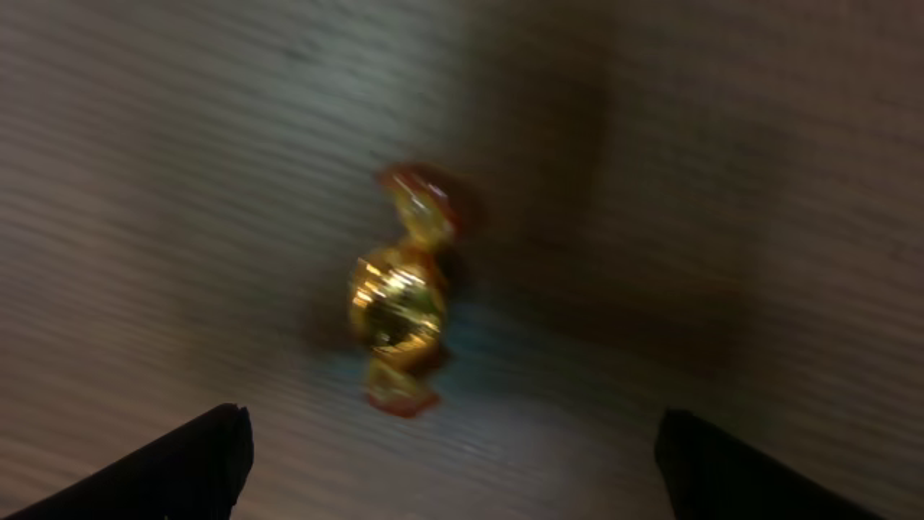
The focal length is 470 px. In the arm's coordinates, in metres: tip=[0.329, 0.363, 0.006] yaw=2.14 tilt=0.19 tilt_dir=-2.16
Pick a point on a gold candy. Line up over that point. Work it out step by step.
Gold candy: pixel (397, 295)
Spot straight below the gripper: (466, 371)
Offset right in the picture ≈ -0.015 m
Offset up in the picture ≈ 0.024 m
Picture right, in the arm's axes = (cos(yaw), sin(yaw)) = (cos(2.14), sin(2.14)) = (-0.539, 0.842)
Picture up, in the arm's axes = (-sin(yaw), cos(yaw)) = (-0.842, -0.539)
Move = offset right · picture right + offset up · picture up = -0.015 · (-0.539, 0.842) + 0.024 · (-0.842, -0.539) = (-0.012, -0.026) m
New position = tip + move = (0.329, 0.363) + (-0.012, -0.026) = (0.317, 0.337) m
Length of the move = √((-0.012)² + (-0.026)²) = 0.029 m
Lined up before the move (within 0.02 m)? 0.029 ≥ 0.02, so no
